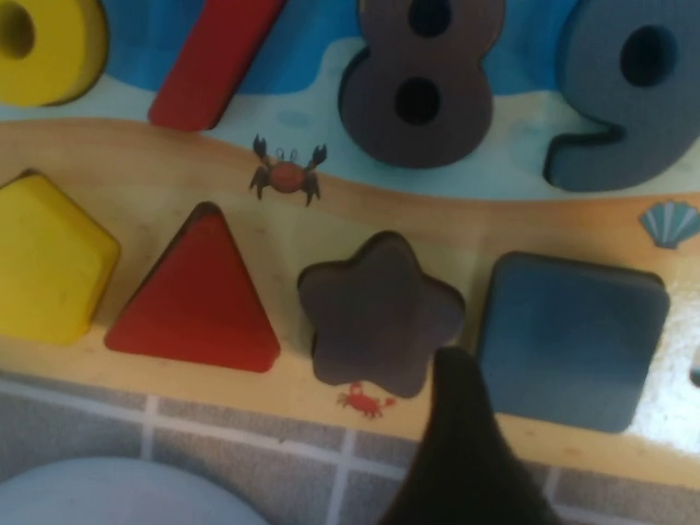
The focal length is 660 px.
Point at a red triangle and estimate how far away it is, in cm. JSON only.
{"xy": [198, 299], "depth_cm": 14.6}
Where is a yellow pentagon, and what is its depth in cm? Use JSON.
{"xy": [49, 257], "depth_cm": 14.4}
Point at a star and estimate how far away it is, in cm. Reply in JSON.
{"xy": [380, 312], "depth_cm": 14.2}
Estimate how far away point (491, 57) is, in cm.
13.0
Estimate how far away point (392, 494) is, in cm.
16.4
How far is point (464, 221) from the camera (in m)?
0.140
